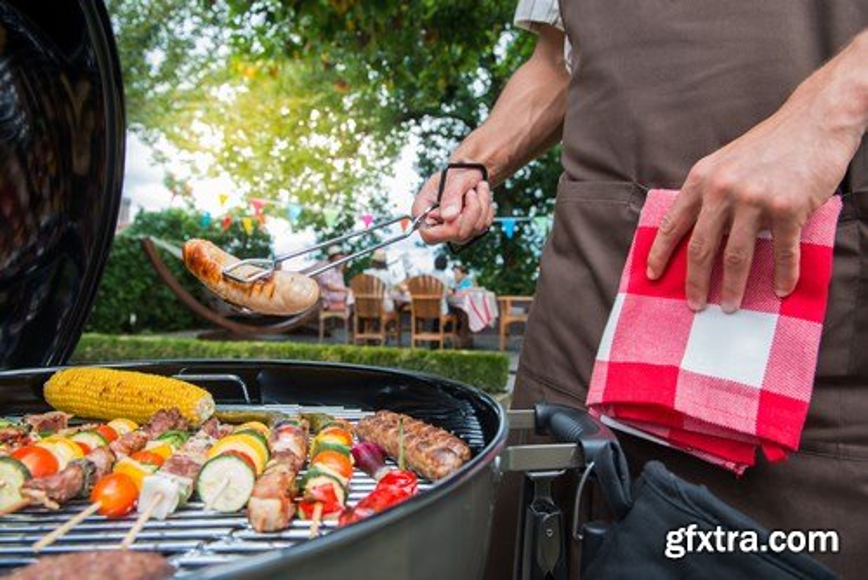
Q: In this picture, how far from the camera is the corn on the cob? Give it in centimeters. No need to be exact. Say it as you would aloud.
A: one hundred eighteen centimetres
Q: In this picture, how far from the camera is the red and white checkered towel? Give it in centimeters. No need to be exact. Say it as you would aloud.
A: ninety-four centimetres
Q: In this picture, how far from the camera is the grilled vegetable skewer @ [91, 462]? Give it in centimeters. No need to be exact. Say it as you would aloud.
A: ninety-seven centimetres
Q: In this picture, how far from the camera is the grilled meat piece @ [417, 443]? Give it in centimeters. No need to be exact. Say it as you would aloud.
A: one hundred one centimetres
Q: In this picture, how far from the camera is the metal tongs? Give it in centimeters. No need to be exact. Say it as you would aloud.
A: one hundred eleven centimetres
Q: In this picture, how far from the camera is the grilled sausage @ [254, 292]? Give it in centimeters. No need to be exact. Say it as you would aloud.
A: one hundred nine centimetres
